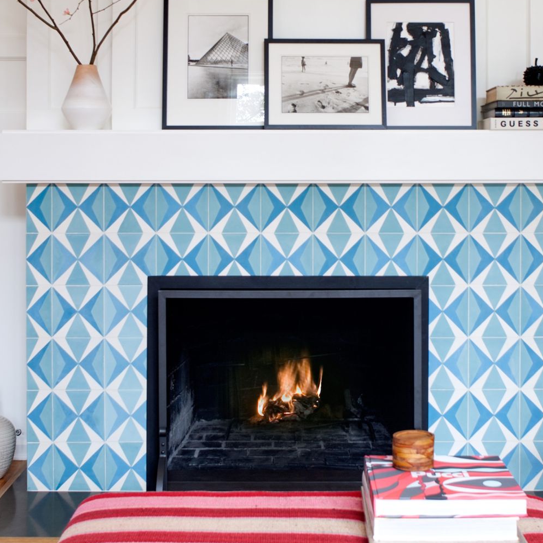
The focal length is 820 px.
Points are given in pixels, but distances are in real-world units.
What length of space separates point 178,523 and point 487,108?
1815 millimetres

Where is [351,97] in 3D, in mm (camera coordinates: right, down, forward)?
(271, -589, 2804)

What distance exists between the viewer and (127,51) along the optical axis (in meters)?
2.88

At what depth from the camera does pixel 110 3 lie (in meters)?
2.88

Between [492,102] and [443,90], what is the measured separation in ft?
0.57

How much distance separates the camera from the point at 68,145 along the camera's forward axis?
109 inches

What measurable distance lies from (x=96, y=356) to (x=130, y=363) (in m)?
0.12

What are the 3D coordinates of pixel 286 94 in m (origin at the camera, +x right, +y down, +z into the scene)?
(0.05, -0.60, 2.80)

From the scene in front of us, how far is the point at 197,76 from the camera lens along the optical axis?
2835 mm

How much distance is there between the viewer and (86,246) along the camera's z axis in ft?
9.40

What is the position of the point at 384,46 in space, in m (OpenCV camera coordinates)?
(0.39, -0.77, 2.82)

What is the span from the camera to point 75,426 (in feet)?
9.44

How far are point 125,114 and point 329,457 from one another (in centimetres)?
145

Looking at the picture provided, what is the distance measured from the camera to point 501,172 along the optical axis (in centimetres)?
274

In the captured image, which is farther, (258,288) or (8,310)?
(8,310)

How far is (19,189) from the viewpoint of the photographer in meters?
3.41

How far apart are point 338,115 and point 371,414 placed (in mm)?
1157

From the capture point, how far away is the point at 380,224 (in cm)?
284

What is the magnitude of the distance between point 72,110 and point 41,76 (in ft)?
0.85
